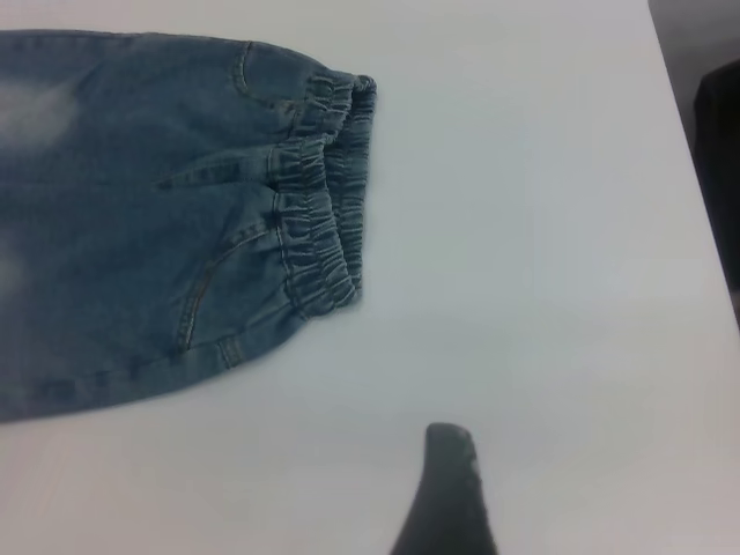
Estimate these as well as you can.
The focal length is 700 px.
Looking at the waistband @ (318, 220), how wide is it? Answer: Around 6.6 cm
